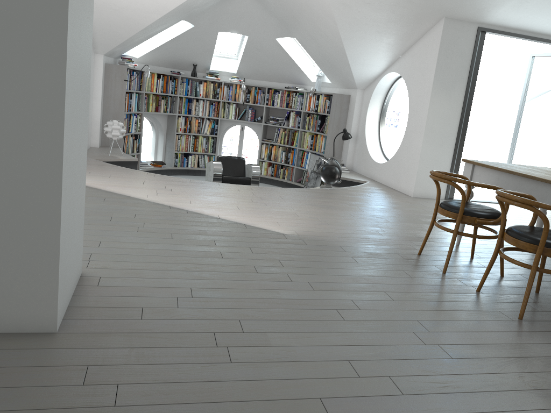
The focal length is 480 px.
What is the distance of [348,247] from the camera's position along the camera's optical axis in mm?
3940

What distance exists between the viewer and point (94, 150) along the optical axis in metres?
7.47

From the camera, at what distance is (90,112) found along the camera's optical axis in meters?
7.48

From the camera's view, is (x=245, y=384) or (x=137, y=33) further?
(x=137, y=33)

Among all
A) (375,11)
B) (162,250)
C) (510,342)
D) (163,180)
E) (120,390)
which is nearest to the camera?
(120,390)

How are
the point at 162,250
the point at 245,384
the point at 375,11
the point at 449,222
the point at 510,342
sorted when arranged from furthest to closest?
the point at 375,11
the point at 449,222
the point at 162,250
the point at 510,342
the point at 245,384

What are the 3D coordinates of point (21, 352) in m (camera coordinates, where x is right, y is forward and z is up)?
(-1.03, 1.93, -0.65)

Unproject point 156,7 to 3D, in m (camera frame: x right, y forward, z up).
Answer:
(-1.56, 6.23, 2.41)

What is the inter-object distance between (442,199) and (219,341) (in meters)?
5.42

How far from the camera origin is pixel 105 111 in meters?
7.96

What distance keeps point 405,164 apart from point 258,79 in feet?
14.8

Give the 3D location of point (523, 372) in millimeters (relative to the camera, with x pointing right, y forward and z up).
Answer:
(1177, 2261, -857)

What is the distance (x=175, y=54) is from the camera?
928 cm

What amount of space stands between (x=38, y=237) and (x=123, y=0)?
494cm

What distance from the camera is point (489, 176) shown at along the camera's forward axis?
13.3ft

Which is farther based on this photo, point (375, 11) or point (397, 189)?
point (397, 189)

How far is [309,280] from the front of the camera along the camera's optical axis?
3.09 meters

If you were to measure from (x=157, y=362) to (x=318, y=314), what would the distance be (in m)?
0.97

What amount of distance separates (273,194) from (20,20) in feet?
13.3

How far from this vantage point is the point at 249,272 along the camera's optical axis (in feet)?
10.2

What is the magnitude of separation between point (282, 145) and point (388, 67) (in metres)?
3.01

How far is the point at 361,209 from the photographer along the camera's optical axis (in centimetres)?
551

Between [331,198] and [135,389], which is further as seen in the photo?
[331,198]
